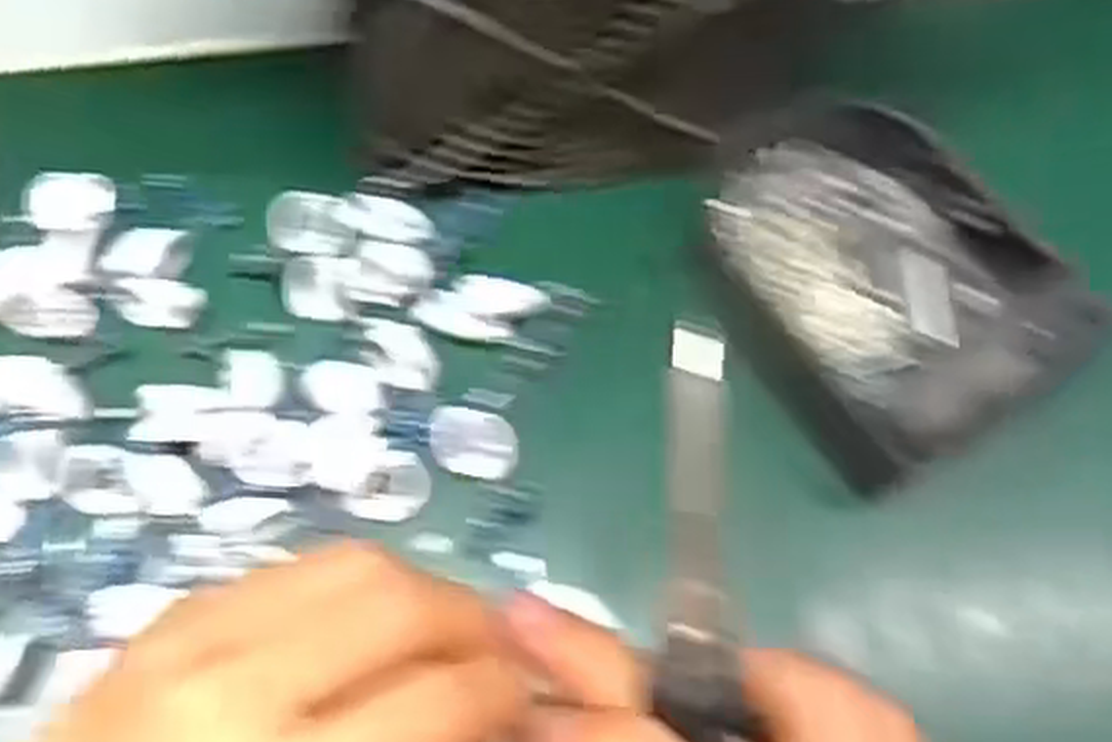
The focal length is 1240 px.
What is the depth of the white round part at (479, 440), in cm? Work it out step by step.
Edge pixels: (428, 444), (518, 444)
Real size ~ 2.5 cm
Size in the image = 518 - 428 = 90 px
Depth = focal length * real size / size in the image = 1240 * 2.5 / 90 = 34.4 cm
